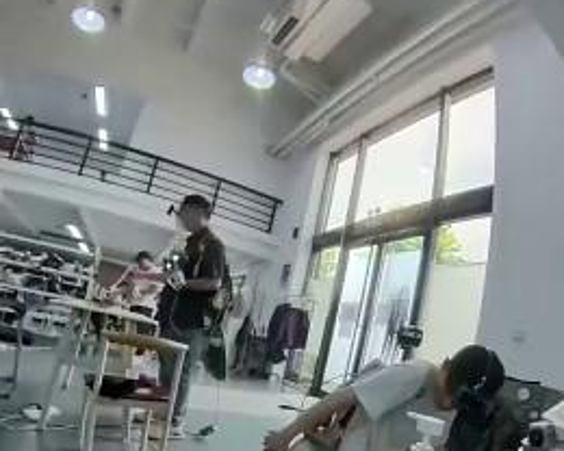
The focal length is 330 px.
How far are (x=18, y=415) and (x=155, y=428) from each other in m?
0.93

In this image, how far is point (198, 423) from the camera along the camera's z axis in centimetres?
220.0

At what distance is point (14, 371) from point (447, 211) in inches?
177.77

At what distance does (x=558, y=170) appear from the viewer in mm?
2518

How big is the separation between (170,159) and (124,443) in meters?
5.97

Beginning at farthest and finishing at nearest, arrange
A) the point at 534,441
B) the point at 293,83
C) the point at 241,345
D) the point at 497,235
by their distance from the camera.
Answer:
the point at 293,83 → the point at 241,345 → the point at 497,235 → the point at 534,441

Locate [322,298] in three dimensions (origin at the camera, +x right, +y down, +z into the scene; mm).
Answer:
(691, 1209, 5504)

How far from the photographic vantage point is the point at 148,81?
6.76m

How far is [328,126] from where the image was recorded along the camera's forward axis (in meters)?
6.55

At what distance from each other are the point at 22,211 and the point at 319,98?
6376 mm

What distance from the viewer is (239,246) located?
6.74 meters

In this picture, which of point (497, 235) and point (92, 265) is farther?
point (92, 265)

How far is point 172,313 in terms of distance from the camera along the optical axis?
6.893ft

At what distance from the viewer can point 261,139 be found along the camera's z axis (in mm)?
7635

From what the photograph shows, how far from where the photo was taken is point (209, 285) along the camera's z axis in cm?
211.7

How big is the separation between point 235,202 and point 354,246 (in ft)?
9.75

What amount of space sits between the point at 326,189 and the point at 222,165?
222.1 cm

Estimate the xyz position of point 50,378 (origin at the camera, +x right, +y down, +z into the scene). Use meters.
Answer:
(-1.306, 0.752, 1.454)

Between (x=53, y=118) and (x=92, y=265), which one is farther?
(x=53, y=118)

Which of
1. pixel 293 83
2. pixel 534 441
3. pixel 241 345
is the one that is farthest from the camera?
pixel 293 83

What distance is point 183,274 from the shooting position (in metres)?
2.15

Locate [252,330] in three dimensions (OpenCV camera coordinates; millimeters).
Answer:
(-513, 1788, 5458)
